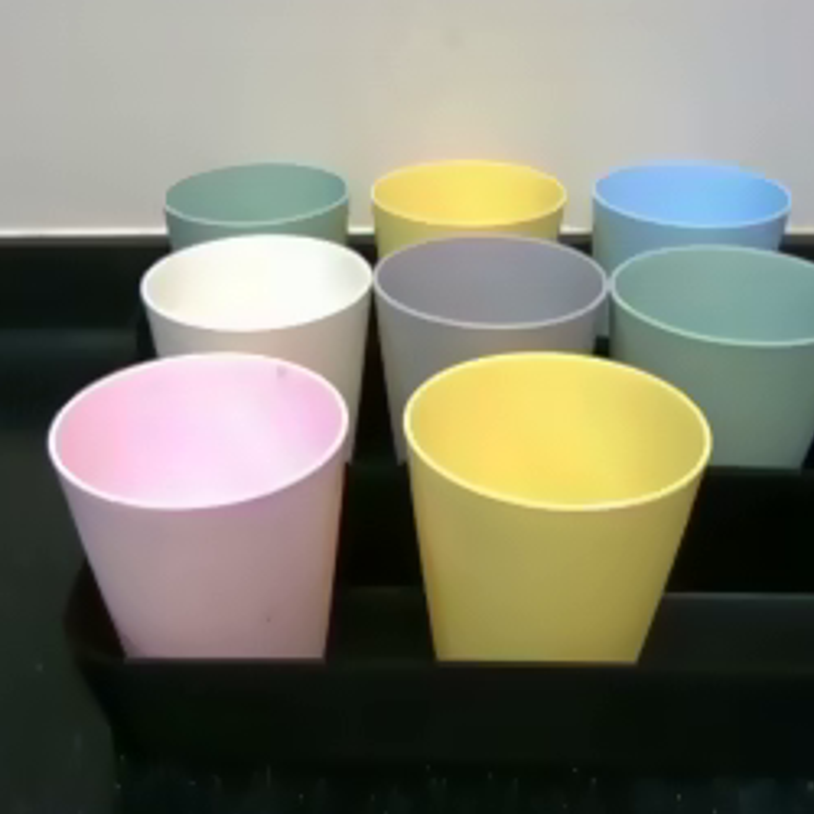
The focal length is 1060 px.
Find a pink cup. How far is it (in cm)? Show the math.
Location: (196, 444)
Edges: (198, 356), (198, 656)
Size in pixels = 656 - 356 = 300 px
True size: about 8.3 cm
Depth = focal length * true size / size in pixels = 1060 * 8.3 / 300 = 29.3 cm
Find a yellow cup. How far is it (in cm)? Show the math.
Location: (558, 441)
Edges: (556, 356), (556, 659)
Size in pixels = 659 - 356 = 303 px
True size: about 8.4 cm
Depth = focal length * true size / size in pixels = 1060 * 8.4 / 303 = 29.4 cm
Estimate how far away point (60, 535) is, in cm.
38.7
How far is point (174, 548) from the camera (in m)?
0.250
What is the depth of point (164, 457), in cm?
29.9
